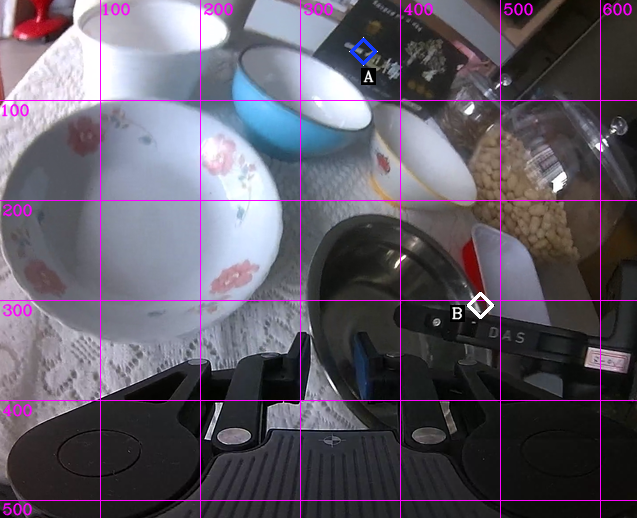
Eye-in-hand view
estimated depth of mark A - 44cm.
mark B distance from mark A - 41cm.
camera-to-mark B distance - 26cm.
